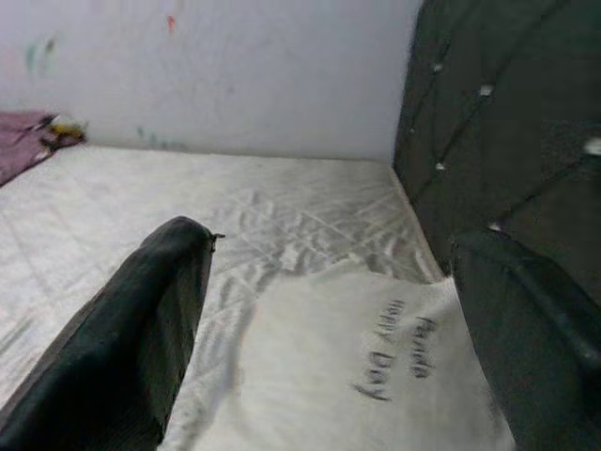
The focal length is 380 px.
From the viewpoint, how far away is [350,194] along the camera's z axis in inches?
41.86

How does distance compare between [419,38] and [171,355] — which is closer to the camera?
[171,355]

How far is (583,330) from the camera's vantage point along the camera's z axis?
6.1cm

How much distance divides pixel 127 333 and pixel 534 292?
7.0 cm

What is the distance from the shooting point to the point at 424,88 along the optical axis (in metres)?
0.955

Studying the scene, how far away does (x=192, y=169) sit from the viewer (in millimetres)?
1167

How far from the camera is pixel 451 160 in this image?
2.531ft

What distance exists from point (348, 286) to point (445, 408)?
0.639 ft

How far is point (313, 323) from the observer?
44.9 cm

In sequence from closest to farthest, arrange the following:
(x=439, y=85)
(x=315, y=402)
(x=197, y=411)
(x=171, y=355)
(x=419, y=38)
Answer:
(x=171, y=355), (x=315, y=402), (x=197, y=411), (x=439, y=85), (x=419, y=38)

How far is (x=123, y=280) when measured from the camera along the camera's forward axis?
2.70 inches

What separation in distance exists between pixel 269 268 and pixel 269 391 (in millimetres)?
432

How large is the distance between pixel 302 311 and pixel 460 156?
453 mm

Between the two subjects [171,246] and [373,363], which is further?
[373,363]

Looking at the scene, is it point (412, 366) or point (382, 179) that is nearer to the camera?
point (412, 366)

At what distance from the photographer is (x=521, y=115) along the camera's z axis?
53.1 centimetres

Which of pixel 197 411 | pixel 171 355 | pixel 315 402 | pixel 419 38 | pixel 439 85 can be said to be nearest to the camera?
pixel 171 355

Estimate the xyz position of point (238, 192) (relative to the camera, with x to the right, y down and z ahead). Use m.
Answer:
(-0.175, -0.085, 1.053)

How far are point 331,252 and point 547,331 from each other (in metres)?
0.777

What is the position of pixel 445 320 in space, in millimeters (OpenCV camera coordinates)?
(170, 116, 460)

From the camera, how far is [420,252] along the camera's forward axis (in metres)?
0.851

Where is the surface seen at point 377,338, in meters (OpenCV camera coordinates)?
(0.082, 0.126, 0.423)

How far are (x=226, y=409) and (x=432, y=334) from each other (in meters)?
0.236
